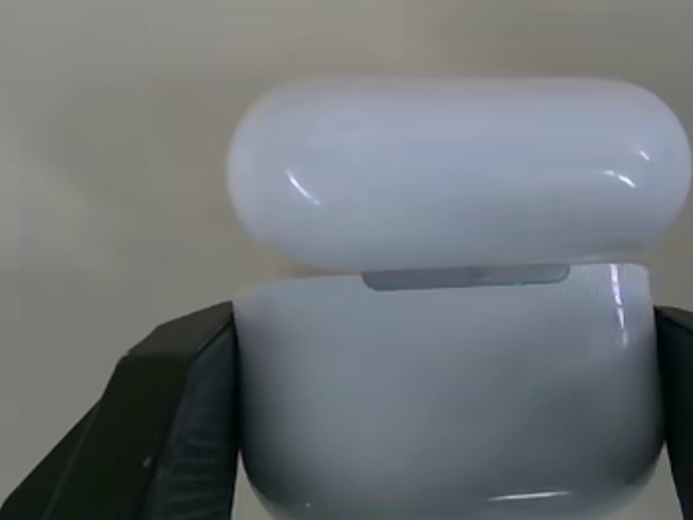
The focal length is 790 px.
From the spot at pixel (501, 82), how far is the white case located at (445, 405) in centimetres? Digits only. 3.5
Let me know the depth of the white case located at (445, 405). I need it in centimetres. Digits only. 8.3
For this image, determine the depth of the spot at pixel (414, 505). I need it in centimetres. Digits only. 8.1
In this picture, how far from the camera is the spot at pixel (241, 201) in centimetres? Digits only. 7.9
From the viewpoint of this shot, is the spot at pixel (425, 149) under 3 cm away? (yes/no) no
